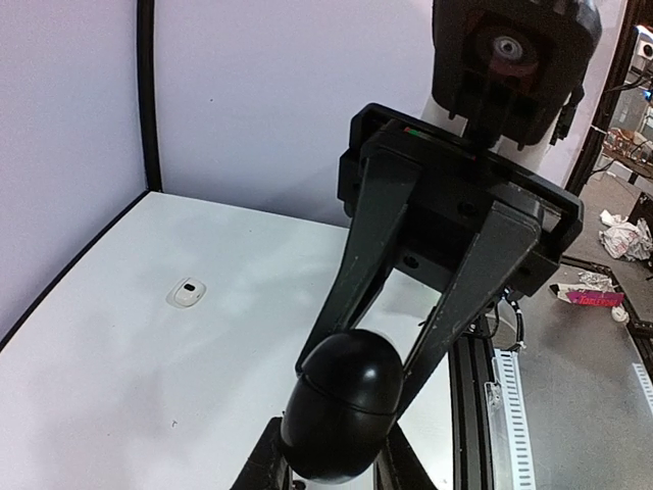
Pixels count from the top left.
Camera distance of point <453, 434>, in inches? 16.1 inches.
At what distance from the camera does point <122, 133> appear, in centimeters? I'd say 69.0 centimeters.
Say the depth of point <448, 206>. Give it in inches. Estimated at 4.8 inches.
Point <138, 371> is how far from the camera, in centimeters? It's roughly 43.0 centimeters from the lens.
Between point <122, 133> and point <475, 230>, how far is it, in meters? Straight line: 0.805 meters.
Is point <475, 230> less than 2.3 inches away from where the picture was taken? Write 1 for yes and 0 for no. 0
